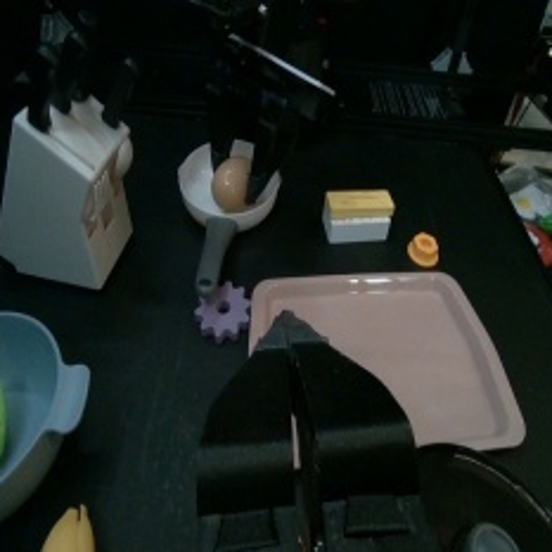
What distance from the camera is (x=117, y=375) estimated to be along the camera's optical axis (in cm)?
31.4

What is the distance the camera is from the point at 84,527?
22.5 cm

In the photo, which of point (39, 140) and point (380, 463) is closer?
point (380, 463)

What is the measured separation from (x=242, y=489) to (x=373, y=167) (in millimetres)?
479

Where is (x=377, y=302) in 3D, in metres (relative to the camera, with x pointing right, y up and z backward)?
(0.102, -0.020, -0.370)

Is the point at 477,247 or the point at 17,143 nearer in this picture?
the point at 17,143

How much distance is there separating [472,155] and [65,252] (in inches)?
20.85

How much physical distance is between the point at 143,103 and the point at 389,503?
23.42 inches

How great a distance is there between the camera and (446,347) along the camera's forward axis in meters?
0.341

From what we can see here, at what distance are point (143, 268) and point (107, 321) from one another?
5.7cm

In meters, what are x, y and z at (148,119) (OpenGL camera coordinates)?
(-0.190, 0.174, -0.551)

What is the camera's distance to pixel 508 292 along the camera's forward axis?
1.270 feet

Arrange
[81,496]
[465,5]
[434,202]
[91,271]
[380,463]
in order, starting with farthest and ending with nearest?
[465,5]
[434,202]
[91,271]
[81,496]
[380,463]

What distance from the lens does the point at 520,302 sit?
38.0 centimetres

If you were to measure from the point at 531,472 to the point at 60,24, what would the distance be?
0.937 metres

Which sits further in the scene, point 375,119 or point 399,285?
point 375,119

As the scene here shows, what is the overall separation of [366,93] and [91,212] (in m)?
0.484

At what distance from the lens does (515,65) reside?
652 mm

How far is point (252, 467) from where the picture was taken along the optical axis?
0.232ft

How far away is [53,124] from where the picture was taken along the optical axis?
0.290m

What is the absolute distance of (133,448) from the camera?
11.01 inches

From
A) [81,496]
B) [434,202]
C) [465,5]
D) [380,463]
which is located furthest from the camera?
[465,5]

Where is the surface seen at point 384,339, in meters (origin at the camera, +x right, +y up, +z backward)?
(0.101, -0.045, -0.344)
